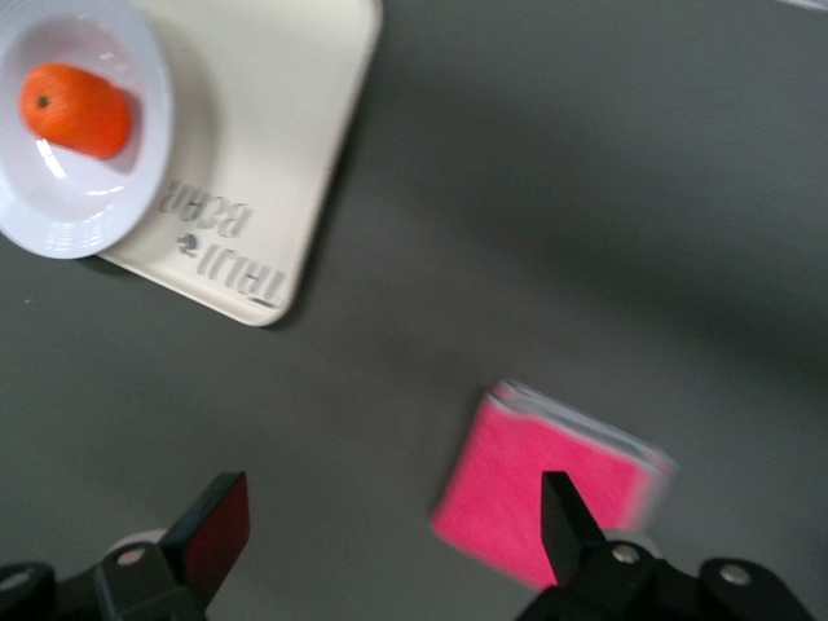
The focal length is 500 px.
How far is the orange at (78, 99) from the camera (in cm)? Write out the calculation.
Actual span ≈ 6.1 cm
Edge pixels: (63, 146), (88, 71)
Apparent span = sqrt((88 - 63)^2 + (146 - 71)^2) = 79 px
Distance = focal length * actual span / apparent span = 500 * 6.1 / 79 = 38.6 cm
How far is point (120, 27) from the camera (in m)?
0.400
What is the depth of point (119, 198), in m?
0.408
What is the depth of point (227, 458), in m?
0.420
